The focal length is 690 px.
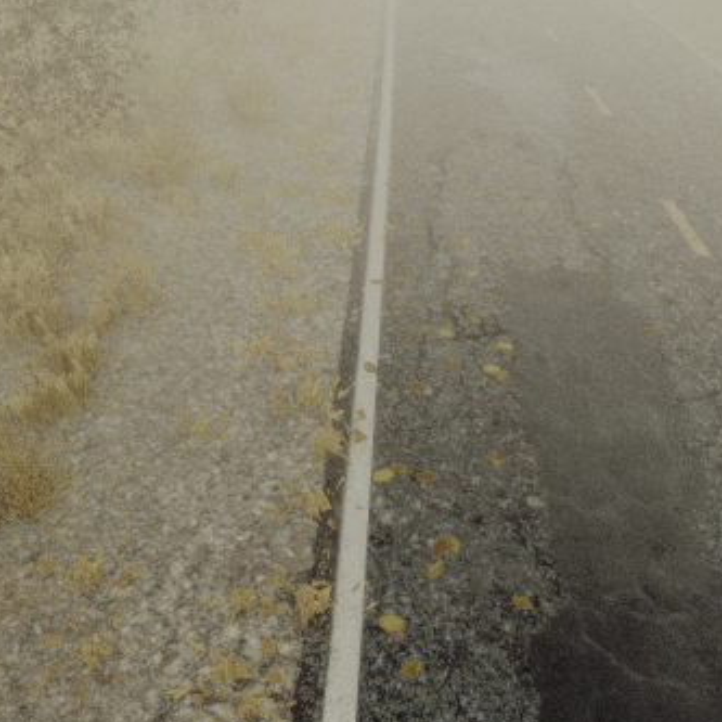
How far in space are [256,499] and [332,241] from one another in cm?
396

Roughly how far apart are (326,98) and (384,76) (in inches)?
63.8

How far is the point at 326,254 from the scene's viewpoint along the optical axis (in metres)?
7.70

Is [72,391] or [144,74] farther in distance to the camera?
[144,74]

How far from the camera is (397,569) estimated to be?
4.14 meters

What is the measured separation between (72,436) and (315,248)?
3.56 meters

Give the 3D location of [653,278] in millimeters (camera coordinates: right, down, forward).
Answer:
(3050, -817, 7346)

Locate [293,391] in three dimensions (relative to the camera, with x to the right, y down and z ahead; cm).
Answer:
(-55, 28, 574)

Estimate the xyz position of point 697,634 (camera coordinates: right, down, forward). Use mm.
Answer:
(1938, 1583, 3824)

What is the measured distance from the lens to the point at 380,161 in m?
9.73

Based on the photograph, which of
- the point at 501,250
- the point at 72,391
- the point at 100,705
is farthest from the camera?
the point at 501,250

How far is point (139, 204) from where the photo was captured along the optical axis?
331 inches

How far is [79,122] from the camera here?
9.23m

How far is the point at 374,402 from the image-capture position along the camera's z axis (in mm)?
5481

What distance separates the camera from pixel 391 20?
16.9 metres

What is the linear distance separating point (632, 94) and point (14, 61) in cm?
1009

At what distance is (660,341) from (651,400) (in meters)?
0.95

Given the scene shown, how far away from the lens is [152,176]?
8607 millimetres

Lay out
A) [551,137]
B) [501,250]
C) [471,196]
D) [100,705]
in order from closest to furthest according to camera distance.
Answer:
[100,705]
[501,250]
[471,196]
[551,137]

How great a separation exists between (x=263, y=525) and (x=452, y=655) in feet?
5.06

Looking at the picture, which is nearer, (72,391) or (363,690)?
(363,690)

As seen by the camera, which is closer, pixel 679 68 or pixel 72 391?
pixel 72 391

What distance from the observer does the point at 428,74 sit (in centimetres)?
1327
